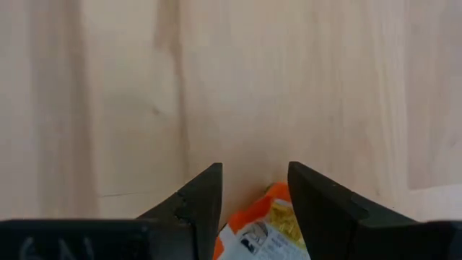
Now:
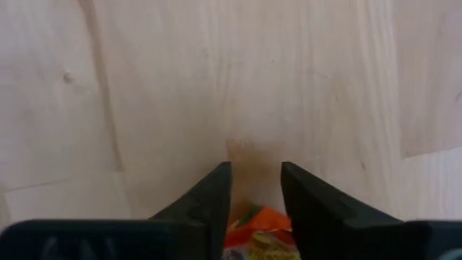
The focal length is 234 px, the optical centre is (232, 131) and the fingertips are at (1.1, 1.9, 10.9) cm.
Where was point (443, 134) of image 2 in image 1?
[442, 173]
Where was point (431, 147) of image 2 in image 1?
[433, 183]
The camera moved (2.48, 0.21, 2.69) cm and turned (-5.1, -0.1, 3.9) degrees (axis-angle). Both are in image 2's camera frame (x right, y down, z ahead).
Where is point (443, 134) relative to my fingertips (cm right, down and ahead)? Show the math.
In image 1: (442, 173)
Lens distortion: small
With the camera's turn undone = (442, 173) rotated by (5.1, 0.1, -3.9) degrees = (442, 138)
Disparity in y = 138 - 134 = 4 px, too small to triangulate
Depth by eye ~ 12.2 cm
Right of the camera ~ 11.2 cm
Down from the camera ~ 0.2 cm
Offset = (right, down, depth) - fingertips = (11.2, 0.2, 12.2) - (1.1, 1.9, 10.9) = (10.1, -1.7, 1.3) cm
Would closing now pinch that exact spot? no
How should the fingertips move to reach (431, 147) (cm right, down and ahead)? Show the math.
In image 1: (433, 183)
Lens distortion: small
With the camera's turn undone = (433, 183) rotated by (5.1, 0.1, -3.9) degrees = (433, 148)
Disparity in x = 433 - 431 = 2 px, too small to triangulate
Depth by eye ~ 12.2 cm
Right of the camera = (x - centre x) * depth / focal length = (431 - 232) * 12.2 / 234 = 10.4 cm
Down from the camera = (y - centre y) * depth / focal length = (147 - 131) * 12.2 / 234 = 0.8 cm
Offset = (right, down, depth) - fingertips = (10.4, 0.8, 12.2) - (1.1, 1.9, 10.9) = (9.3, -1.1, 1.3) cm
Would closing now pinch that exact spot? no
